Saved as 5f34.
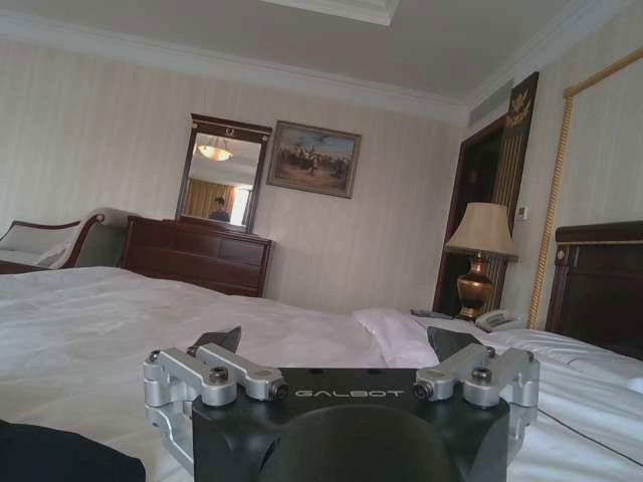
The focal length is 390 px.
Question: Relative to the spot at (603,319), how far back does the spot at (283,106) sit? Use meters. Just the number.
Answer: 2.06

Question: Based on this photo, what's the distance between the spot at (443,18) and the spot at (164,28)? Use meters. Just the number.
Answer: 2.27

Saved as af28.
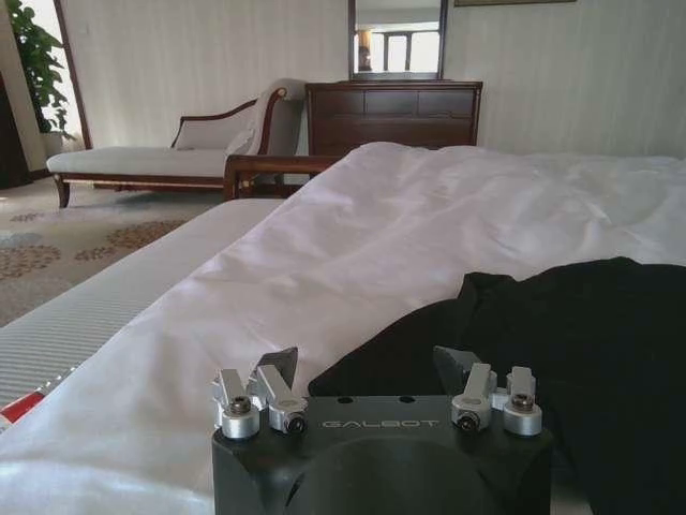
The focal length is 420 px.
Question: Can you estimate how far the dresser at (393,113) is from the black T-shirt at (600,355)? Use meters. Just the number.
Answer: 2.77

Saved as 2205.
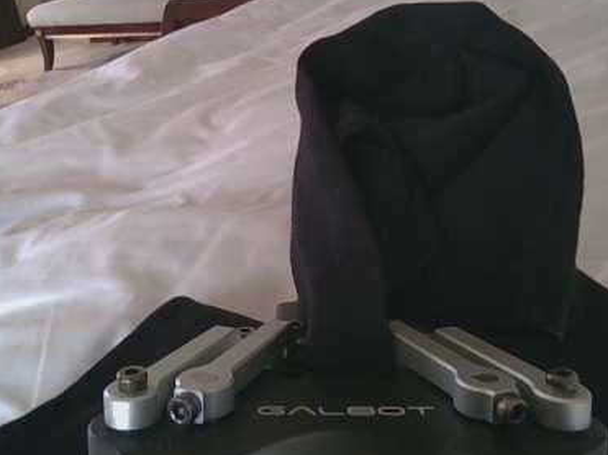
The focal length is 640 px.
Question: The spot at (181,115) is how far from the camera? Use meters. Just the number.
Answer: 0.71

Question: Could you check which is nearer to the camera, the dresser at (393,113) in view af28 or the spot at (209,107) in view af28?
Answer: dresser at (393,113) in view af28

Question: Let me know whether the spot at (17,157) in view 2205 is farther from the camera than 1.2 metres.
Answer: Nope.

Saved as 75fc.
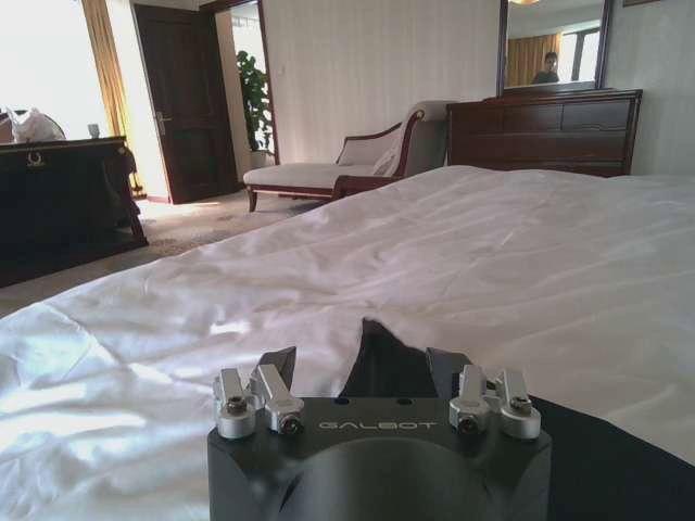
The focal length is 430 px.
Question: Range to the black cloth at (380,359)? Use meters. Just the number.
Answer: 0.42

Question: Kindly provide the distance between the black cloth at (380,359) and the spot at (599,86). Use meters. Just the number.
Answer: 3.22

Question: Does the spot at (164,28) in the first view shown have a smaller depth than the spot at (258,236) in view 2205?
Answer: Nope.

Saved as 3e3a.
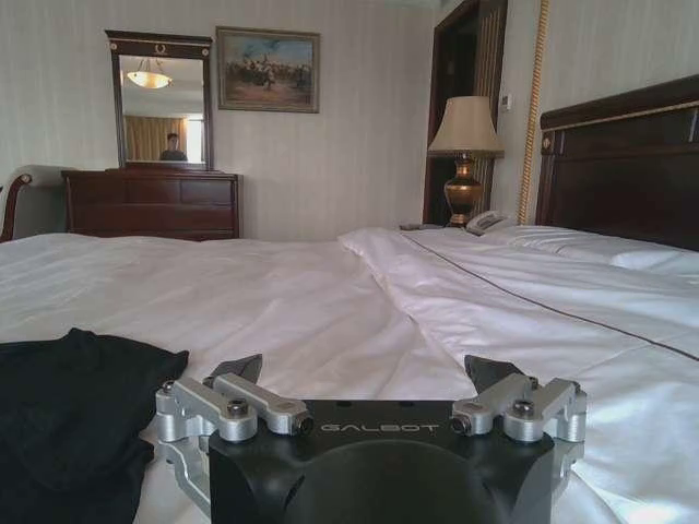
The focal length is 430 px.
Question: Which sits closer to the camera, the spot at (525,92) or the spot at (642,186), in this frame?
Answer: spot at (642,186)

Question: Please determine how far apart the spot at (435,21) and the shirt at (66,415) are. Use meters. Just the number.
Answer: 3.91

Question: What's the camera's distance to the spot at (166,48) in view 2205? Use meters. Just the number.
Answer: 0.99

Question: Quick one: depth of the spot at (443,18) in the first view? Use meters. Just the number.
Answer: 2.58

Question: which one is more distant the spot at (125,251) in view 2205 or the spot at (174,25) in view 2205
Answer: spot at (174,25) in view 2205

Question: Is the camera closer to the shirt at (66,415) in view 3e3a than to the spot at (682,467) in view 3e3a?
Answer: Nope.

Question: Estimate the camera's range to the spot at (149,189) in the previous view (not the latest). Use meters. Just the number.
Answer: 4.70

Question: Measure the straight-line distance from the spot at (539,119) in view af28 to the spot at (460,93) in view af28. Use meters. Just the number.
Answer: 0.81

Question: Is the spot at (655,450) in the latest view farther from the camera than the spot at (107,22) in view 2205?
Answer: Nope.

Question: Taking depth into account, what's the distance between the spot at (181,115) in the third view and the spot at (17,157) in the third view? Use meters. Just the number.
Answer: 0.18

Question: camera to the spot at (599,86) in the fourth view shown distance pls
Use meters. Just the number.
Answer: 2.83

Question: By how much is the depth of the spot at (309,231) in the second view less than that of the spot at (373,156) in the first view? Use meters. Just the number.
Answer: 3.20

